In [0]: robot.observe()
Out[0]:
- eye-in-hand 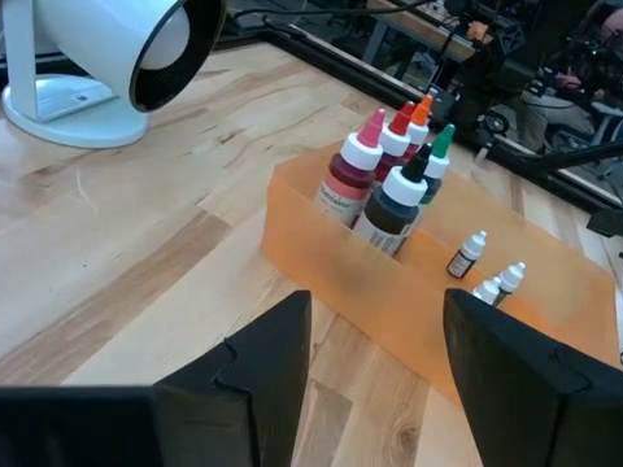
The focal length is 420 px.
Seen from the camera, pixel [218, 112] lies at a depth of 49.2 cm.
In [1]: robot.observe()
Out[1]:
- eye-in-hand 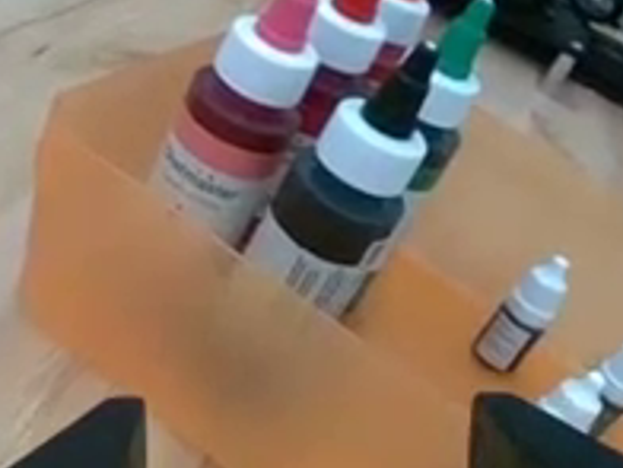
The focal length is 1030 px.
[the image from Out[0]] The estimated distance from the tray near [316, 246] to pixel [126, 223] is 13.6 cm.
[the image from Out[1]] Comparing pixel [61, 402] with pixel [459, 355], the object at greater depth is pixel [459, 355].
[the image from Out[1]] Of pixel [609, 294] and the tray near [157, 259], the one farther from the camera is pixel [609, 294].
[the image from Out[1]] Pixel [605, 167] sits 65.2 cm from the camera.
